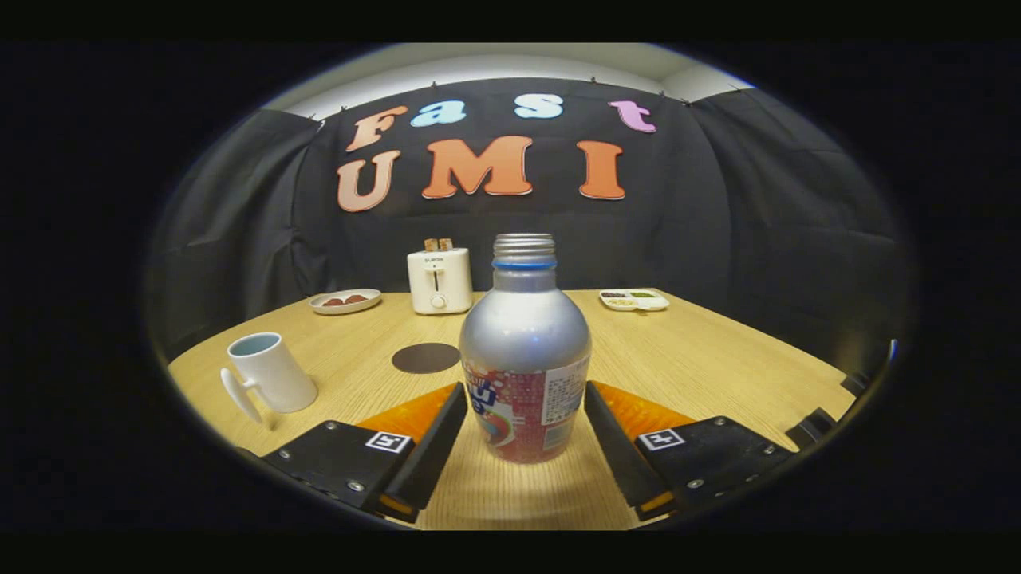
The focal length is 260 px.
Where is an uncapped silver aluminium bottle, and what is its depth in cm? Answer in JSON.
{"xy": [525, 351], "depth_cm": 10.7}
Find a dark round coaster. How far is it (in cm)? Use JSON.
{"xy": [426, 358], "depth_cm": 34.7}
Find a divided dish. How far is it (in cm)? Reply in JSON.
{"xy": [634, 299], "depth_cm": 59.4}
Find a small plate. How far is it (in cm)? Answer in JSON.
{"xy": [344, 301], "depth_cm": 58.2}
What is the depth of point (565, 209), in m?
0.756
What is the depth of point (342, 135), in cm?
66.3
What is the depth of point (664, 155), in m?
0.669
